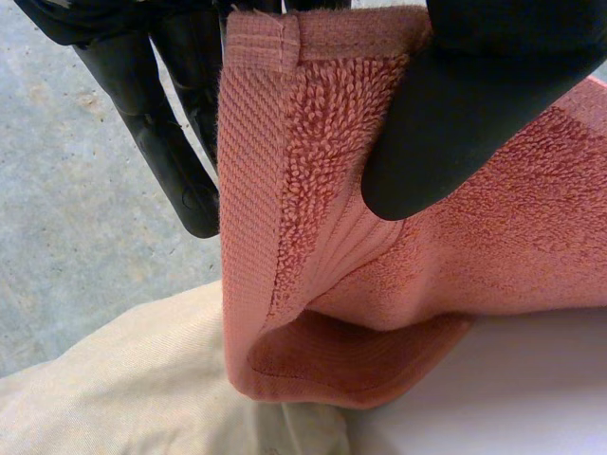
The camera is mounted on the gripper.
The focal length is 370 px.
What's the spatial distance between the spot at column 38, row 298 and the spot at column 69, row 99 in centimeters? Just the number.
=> 31.6
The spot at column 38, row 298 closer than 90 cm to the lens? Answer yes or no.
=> yes
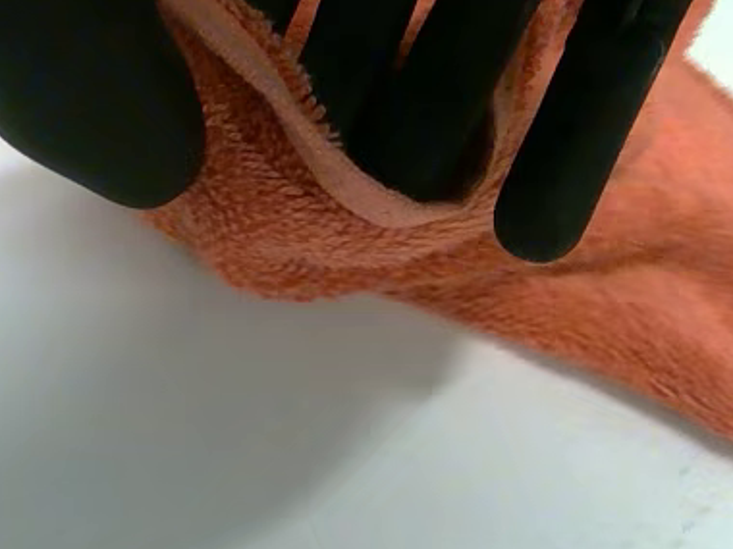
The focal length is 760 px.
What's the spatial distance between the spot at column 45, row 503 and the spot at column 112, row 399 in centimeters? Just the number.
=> 1.9
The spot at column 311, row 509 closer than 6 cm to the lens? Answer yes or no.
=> no
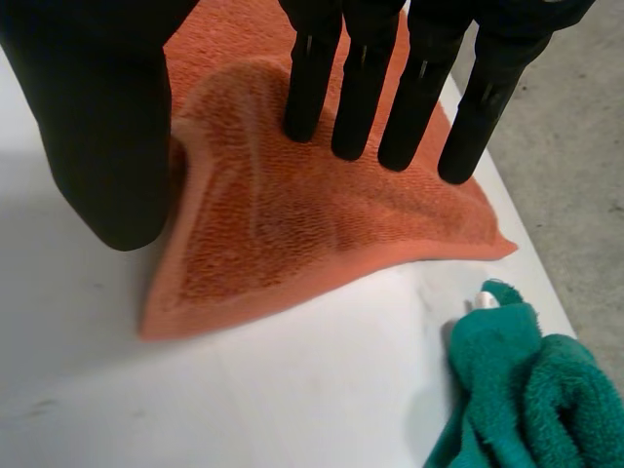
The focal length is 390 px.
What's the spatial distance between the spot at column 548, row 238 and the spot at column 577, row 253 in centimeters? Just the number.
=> 3.9
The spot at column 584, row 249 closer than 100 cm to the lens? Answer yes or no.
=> yes
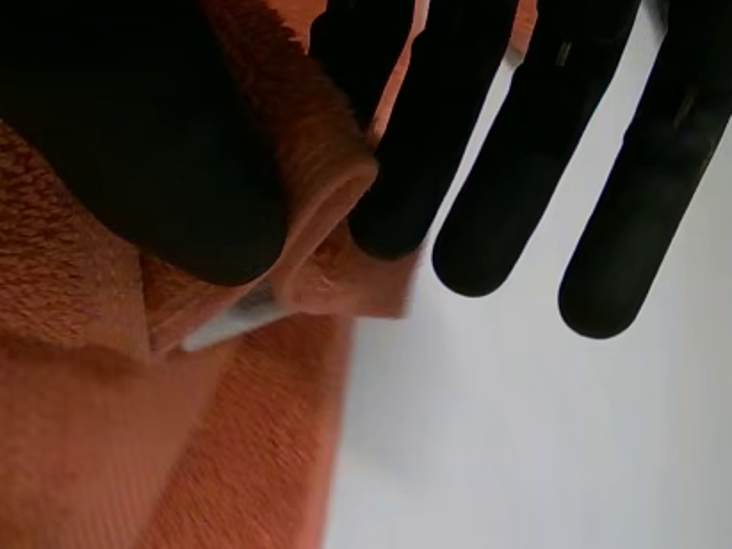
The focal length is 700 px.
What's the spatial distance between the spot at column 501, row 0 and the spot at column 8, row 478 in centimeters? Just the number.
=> 11.7
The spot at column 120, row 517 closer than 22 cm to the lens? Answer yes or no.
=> yes
